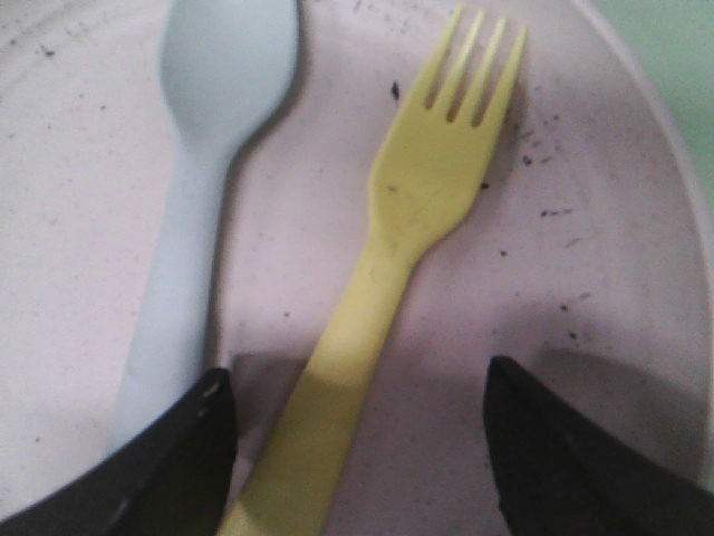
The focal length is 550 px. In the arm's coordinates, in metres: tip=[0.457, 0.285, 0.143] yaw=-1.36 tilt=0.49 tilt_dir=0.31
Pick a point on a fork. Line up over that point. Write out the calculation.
Fork: at (435, 155)
Spot straight below the gripper: (368, 404)
Offset right in the image ≈ 0.017 m
Offset up in the image ≈ 0.055 m
Image right, in the arm's axes = (cos(yaw), sin(yaw)) = (cos(-1.36), sin(-1.36)) = (0.209, -0.978)
Image up, in the arm's axes = (-sin(yaw), cos(yaw)) = (0.978, 0.209)
Move = offset right × image right + offset up × image up = 0.017 × (0.209, -0.978) + 0.055 × (0.978, 0.209) = (0.057, -0.005) m
Target = tip + move = (0.457, 0.285) + (0.057, -0.005) = (0.514, 0.280) m
Length of the move = √(0.057² + (-0.005)²) = 0.057 m
Already lined up (within 0.02 m)? 0.057 ≥ 0.02, so no
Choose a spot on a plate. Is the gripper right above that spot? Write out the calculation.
Plate: at (573, 273)
Spot straight below the gripper: (368, 404)
Offset right in the image ≈ 0.048 m
Offset up in the image ≈ 0.028 m
Image right, in the arm's axes = (cos(yaw), sin(yaw)) = (cos(-1.36), sin(-1.36)) = (0.209, -0.978)
Image up, in the arm's axes = (-sin(yaw), cos(yaw)) = (0.978, 0.209)
Move = offset right × image right + offset up × image up = 0.048 × (0.209, -0.978) + 0.028 × (0.978, 0.209) = (0.037, -0.041) m
Target = tip + move = (0.457, 0.285) + (0.037, -0.041) = (0.494, 0.244) m
Length of the move = √(0.037² + (-0.041)²) = 0.055 m
Lined up (within 0.02 m)? 0.055 ≥ 0.02, so no
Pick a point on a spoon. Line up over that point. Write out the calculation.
Spoon: at (229, 50)
Spot straight below the gripper: (368, 404)
Offset right in the image ≈ -0.028 m
Offset up in the image ≈ 0.079 m
Image right, in the arm's axes = (cos(yaw), sin(yaw)) = (cos(-1.36), sin(-1.36)) = (0.209, -0.978)
Image up, in the arm's axes = (-sin(yaw), cos(yaw)) = (0.978, 0.209)
Move = offset right × image right + offset up × image up = -0.028 × (0.209, -0.978) + 0.079 × (0.978, 0.209) = (0.071, 0.044) m
Target = tip + move = (0.457, 0.285) + (0.071, 0.044) = (0.528, 0.329) m
Length of the move = √(0.071² + 0.044²) = 0.084 m
Already lined up (within 0.02 m)? 0.084 ≥ 0.02, so no
